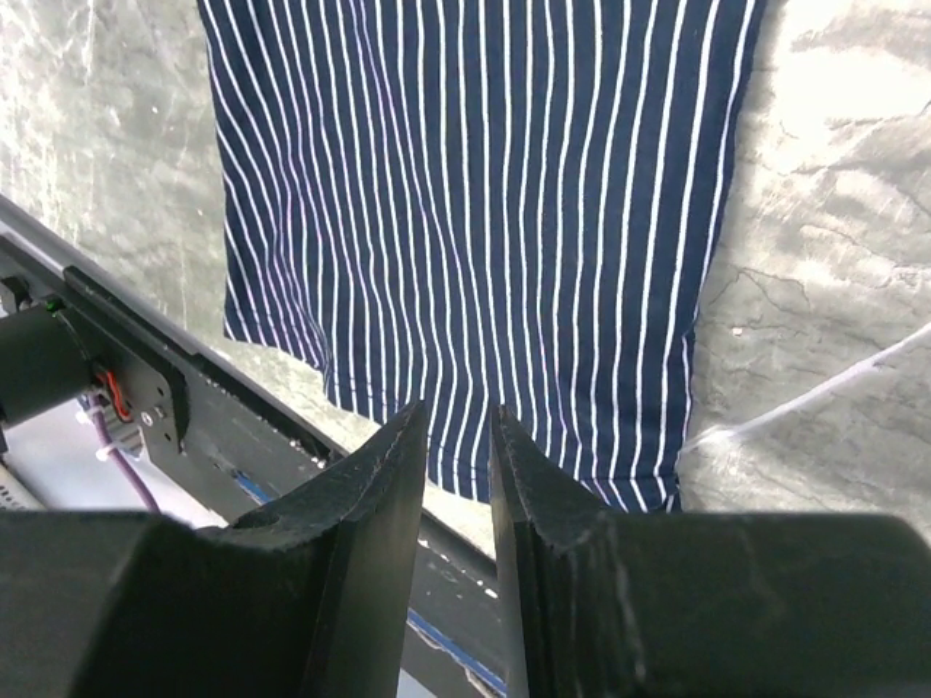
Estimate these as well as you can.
- how far till the fingertips are even with the striped fabric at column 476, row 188
Use a full sentence.
- The approach-axis offset between the TCP and the striped fabric is 62 millimeters.
- Looking at the image, how far left or right of the fingertips is the striped fabric? Use a full sentence.
- With respect to the gripper tips, the lateral displacement of the striped fabric is 5 millimeters right.
